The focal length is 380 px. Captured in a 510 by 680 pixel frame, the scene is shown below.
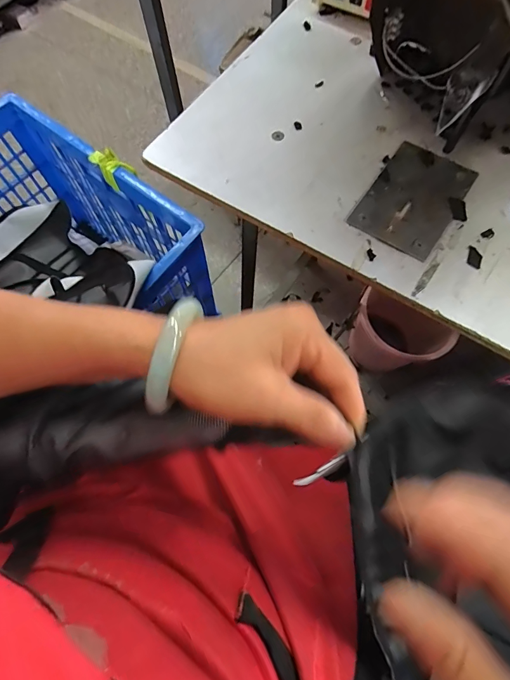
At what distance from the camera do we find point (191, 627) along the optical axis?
0.27 meters

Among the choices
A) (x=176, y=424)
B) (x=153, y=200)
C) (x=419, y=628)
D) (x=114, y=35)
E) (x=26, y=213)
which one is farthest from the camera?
(x=114, y=35)

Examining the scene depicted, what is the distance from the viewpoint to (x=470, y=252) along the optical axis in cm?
39.4

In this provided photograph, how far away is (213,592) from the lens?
0.31 meters

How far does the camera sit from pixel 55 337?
0.22 meters

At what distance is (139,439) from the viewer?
0.784ft

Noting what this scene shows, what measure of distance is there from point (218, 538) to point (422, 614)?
0.26 meters

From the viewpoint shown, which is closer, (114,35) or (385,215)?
(385,215)

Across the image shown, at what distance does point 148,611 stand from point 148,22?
1156 millimetres

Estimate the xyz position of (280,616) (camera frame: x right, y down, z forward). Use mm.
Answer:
(23, 242, 333)

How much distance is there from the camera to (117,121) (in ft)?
5.12

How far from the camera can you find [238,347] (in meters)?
0.20

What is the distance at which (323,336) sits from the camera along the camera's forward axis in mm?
210

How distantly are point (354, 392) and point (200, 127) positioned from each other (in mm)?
397

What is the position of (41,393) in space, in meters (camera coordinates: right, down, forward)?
(-0.162, 0.041, 0.289)

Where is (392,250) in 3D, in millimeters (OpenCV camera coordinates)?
(146, -94, 401)

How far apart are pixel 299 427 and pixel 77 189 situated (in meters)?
1.11

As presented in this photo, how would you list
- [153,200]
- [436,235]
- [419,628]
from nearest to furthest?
[419,628] < [436,235] < [153,200]

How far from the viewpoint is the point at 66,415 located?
27.2 centimetres

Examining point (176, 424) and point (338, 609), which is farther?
point (338, 609)

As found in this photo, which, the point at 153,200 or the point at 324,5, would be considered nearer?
the point at 324,5

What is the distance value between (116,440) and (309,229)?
297 millimetres

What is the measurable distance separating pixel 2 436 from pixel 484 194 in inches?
20.39
